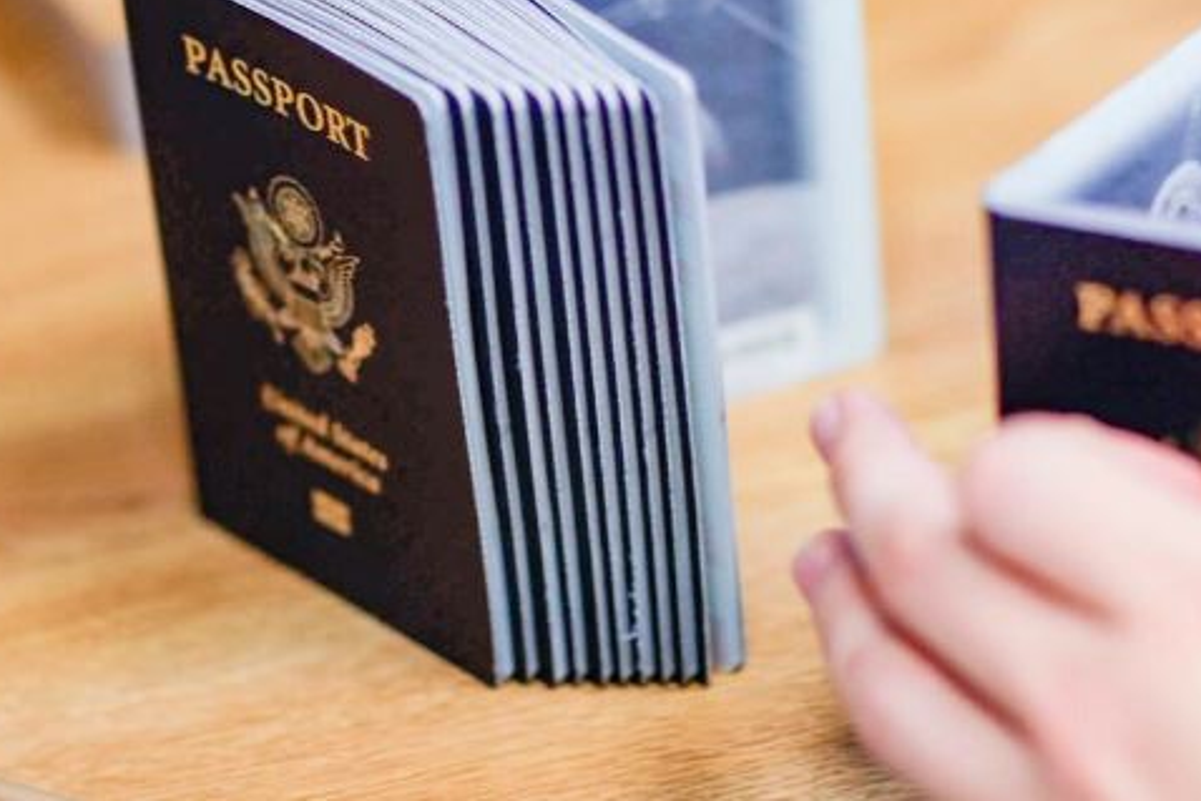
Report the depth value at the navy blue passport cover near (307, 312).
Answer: ~78.9 cm
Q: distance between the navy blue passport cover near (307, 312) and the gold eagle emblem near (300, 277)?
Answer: ~0.8 cm
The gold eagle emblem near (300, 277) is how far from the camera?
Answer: ~78.5 cm
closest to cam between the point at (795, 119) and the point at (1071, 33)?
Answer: the point at (795, 119)
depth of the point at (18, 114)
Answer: ~101.9 cm
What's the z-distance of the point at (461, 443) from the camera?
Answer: ~75.9 cm
